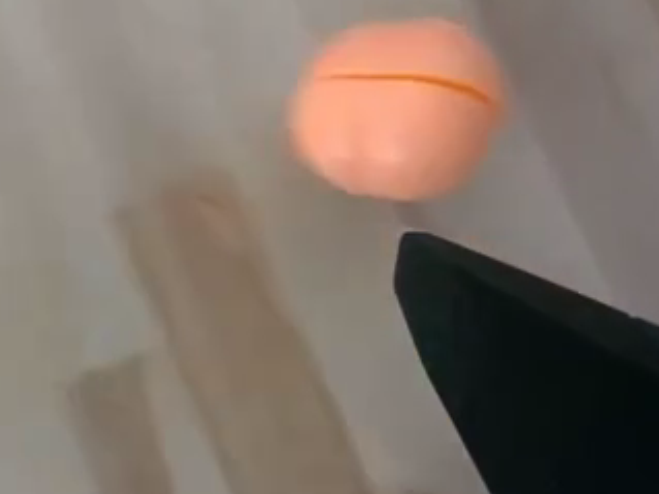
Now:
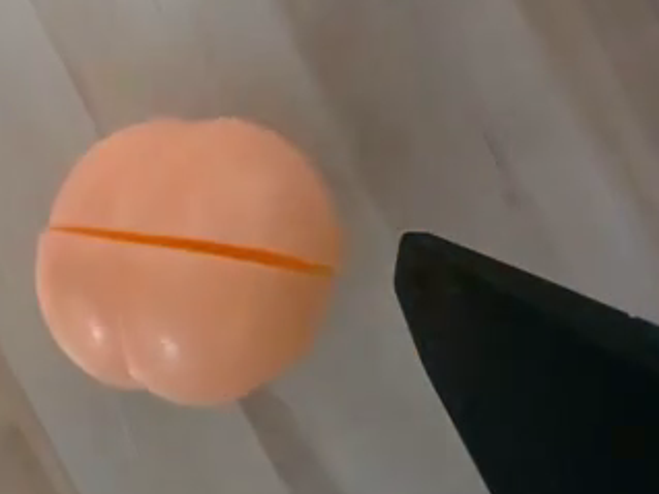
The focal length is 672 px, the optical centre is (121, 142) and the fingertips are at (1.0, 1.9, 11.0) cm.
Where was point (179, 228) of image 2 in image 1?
[405, 73]
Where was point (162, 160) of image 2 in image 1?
[387, 40]
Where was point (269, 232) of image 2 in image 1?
[462, 75]
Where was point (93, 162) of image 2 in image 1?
[335, 48]
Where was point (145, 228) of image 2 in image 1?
[382, 75]
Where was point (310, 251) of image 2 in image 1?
[487, 89]
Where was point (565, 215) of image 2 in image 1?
[653, 108]
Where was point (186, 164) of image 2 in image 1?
[405, 40]
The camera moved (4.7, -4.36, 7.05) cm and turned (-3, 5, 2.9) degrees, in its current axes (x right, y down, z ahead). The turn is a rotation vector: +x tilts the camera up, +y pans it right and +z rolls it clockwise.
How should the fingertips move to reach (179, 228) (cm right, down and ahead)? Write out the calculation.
Same point in image 1: (405, 73)
Lens distortion: small
With the camera's turn undone = (405, 73) rotated by (3, -5, -2.9) degrees = (335, 27)
Parallax in y = 27 − 228 = -201 px
Pixels from centre = 27 − 142 = -115 px
Depth = (focal length × move down − pixels from centre × move ahead) / parallax = (672 × (-4.36) − (-115) × 7.05) / (-201) = (-2929.92 − (-810.75)) / (-201) = -2119.17 / (-201) = 10.5 cm
Right of the camera = (x − centre x) × depth / focal length = (179 − 121) × 10.5 / 672 = 0.9 cm
Down from the camera = (y − centre y) × depth / focal length = (228 − 142) × 10.5 / 672 = 1.3 cm
From the fingertips = (right, down, depth) − fingertips = (0.9, 1.3, 10.5) − (1.0, 1.9, 11.0) = (-0.1, -0.6, -0.5) cm
If I closed now, would that point be between the fingertips? yes
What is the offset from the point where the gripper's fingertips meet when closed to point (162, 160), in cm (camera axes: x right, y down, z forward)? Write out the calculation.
Same point in image 1: (387, 40)
Lens distortion: small
With the camera's turn undone = (387, 40) rotated by (3, -5, -2.9) degrees = (317, -4)
Parallax in y = -4 − 160 = -164 px
Pixels from centre = -4 − 142 = -146 px
Depth = (focal length × move down − pixels from centre × move ahead) / parallax = (672 × (-4.36) − (-146) × 7.05) / (-164) = (-2929.92 − (-1029.3)) / (-164) = -1900.62 / (-164) = 11.6 cm
Right of the camera = (x − centre x) × depth / focal length = (162 − 121) × 11.6 / 672 = 0.7 cm
Down from the camera = (y − centre y) × depth / focal length = (160 − 142) × 11.6 / 672 = 0.3 cm
From the fingertips = (right, down, depth) − fingertips = (0.7, 0.3, 11.6) − (1.0, 1.9, 11.0) = (-0.3, -1.6, 0.6) cm
If I closed now, would that point be between the fingertips? maybe
